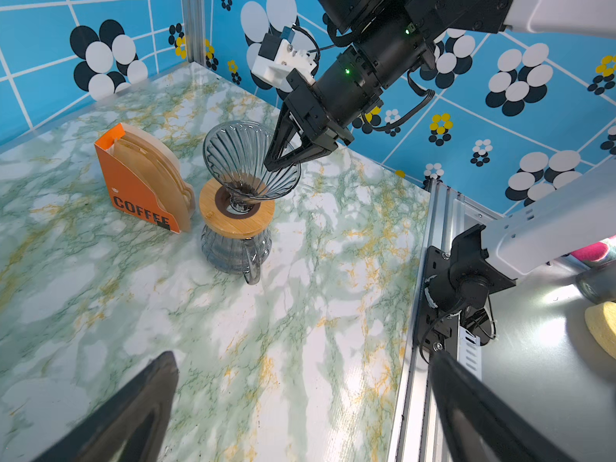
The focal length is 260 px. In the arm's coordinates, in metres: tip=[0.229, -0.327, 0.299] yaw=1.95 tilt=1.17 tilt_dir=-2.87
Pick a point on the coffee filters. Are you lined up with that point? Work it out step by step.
Coffee filters: at (152, 168)
Spot straight below the gripper: (242, 419)
Gap right in the image ≈ -0.172 m
Gap up in the image ≈ 0.268 m
Image right, in the arm's axes = (cos(yaw), sin(yaw)) = (cos(1.95), sin(1.95)) = (-0.370, 0.929)
Image up, in the arm's axes = (-sin(yaw), cos(yaw)) = (-0.929, -0.370)
Move = gap right * image right + gap up * image up = -0.172 * (-0.370, 0.929) + 0.268 * (-0.929, -0.370) = (-0.185, -0.259) m
Target = tip + move = (0.229, -0.327) + (-0.185, -0.259) = (0.044, -0.586) m
Length of the move = sqrt((-0.185)^2 + (-0.259)^2) = 0.318 m
Lined up (within 0.02 m)? 0.318 >= 0.02, so no
